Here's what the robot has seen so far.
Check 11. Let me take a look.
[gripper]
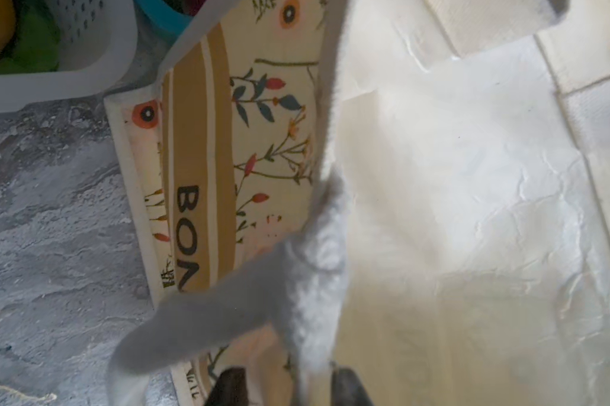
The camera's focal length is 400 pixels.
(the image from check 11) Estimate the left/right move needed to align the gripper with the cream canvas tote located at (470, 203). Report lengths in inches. Just about 4.5 inches right.
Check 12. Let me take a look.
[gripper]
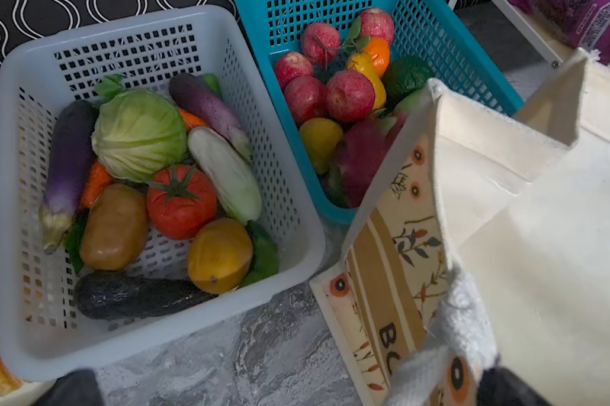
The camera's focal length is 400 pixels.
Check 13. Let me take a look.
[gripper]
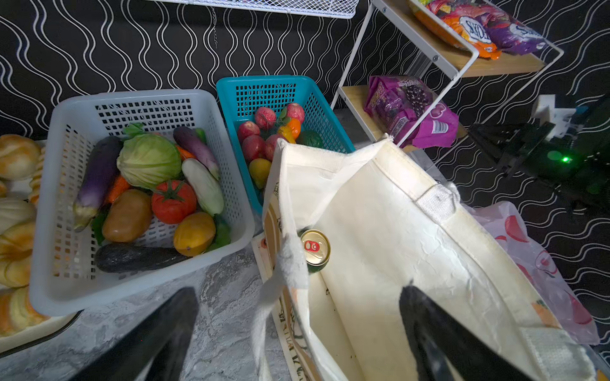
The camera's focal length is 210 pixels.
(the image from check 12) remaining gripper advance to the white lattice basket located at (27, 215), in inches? About 9.9 inches along the axis.
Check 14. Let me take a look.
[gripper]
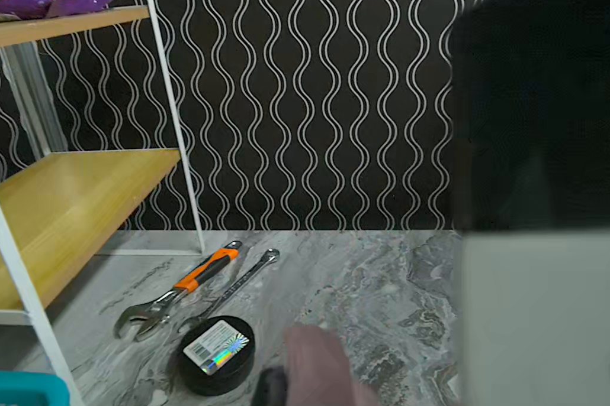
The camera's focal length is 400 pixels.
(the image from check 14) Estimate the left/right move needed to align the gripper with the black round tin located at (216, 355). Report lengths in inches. About 2.9 inches left.
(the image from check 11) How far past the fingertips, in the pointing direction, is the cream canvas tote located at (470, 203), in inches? 5.9 inches.
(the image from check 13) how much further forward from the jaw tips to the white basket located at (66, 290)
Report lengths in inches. It's 4.9 inches.
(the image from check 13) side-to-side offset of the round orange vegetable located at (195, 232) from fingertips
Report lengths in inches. 6.5 inches left, roughly.
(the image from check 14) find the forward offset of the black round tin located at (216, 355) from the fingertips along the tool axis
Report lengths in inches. I'd say 8.9 inches.
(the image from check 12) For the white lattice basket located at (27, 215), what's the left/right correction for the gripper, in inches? 9.5 inches left or so.
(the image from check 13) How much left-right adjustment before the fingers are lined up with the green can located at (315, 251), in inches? Something like 1.1 inches right.
